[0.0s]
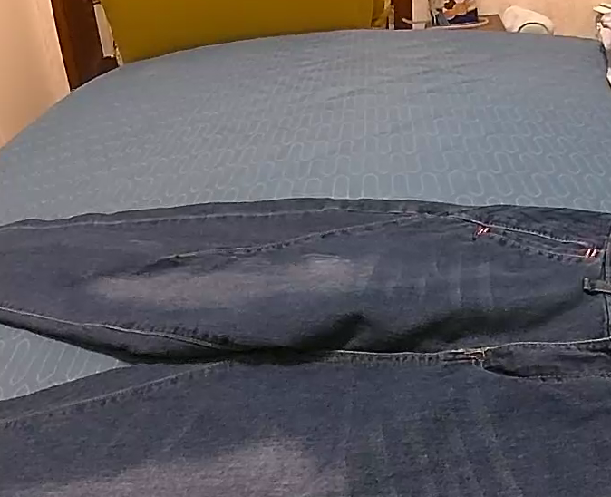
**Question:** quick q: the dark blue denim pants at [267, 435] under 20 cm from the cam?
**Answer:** nope

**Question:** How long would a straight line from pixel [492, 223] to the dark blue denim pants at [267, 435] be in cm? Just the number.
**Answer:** 29.9

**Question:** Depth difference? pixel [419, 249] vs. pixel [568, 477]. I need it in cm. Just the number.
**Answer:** 21.6

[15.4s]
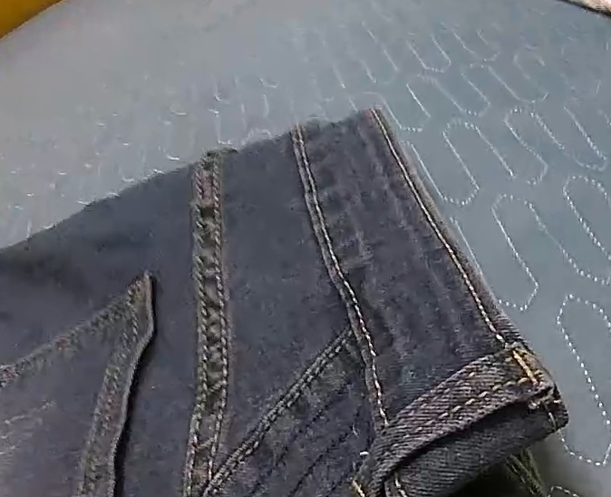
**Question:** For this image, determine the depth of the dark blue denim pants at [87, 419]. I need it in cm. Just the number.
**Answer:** 20.7

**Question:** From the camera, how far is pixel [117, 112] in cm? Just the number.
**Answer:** 52.2

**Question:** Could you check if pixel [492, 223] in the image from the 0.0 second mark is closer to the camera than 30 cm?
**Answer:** nope

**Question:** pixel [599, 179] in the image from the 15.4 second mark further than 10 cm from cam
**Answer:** yep

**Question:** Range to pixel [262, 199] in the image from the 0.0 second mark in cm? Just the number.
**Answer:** 68.7

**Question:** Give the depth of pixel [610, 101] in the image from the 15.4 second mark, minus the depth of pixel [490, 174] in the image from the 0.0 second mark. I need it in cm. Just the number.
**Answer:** -39.4

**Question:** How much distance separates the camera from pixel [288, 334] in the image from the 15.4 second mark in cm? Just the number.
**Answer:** 19.8

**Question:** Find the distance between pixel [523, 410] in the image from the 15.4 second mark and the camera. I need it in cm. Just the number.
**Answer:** 12.6

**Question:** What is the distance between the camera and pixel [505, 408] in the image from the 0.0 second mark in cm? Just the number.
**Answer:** 32.3

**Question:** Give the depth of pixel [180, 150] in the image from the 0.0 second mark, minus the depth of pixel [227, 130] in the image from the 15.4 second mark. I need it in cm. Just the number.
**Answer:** 48.8

